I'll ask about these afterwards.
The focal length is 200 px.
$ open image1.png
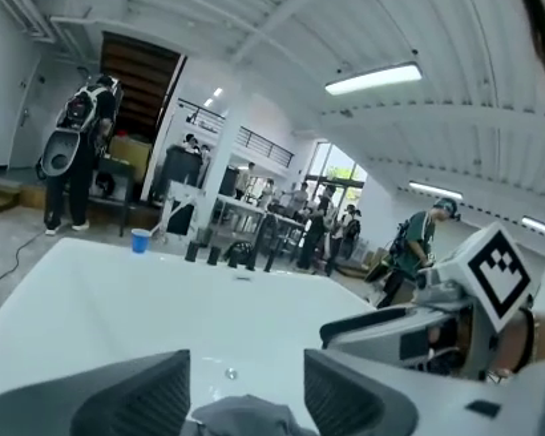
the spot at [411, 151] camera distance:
3.33 meters.
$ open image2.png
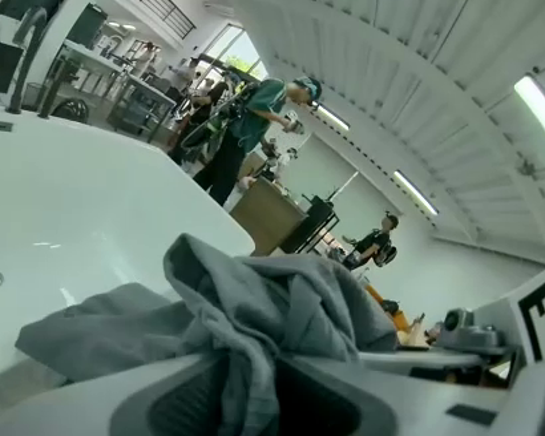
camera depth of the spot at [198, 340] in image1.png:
0.72 meters.
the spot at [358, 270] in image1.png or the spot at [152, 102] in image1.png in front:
The spot at [152, 102] in image1.png.
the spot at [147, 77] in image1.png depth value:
2.69 meters.
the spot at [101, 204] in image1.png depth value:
2.01 meters.
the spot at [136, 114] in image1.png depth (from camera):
3.32 meters.
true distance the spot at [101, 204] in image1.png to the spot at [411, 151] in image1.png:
4.94 meters.
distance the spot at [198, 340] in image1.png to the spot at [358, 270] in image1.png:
5.19 meters.
